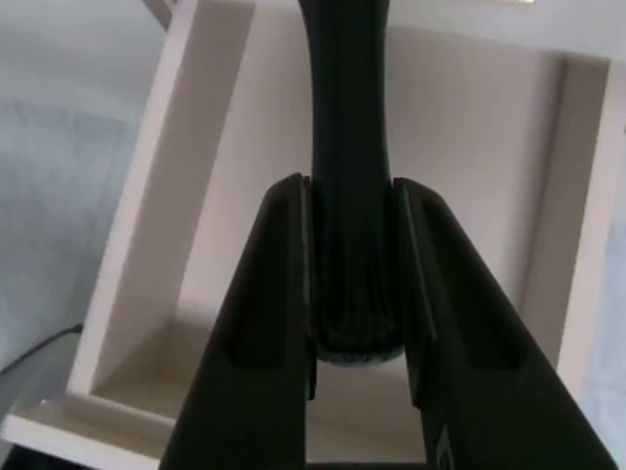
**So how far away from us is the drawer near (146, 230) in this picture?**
45.9 centimeters

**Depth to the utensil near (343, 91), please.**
13.1 centimeters

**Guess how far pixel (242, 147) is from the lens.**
58.1 centimeters

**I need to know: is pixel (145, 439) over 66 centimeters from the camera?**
no

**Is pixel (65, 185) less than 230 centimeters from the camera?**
yes

